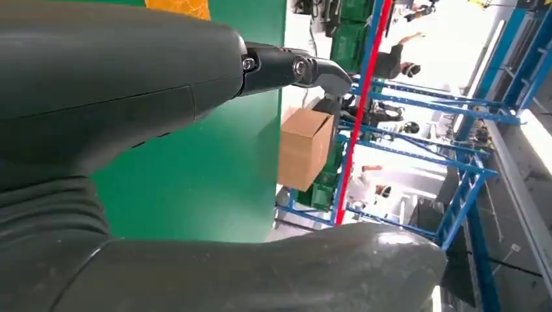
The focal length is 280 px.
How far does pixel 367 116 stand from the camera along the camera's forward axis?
3893 millimetres
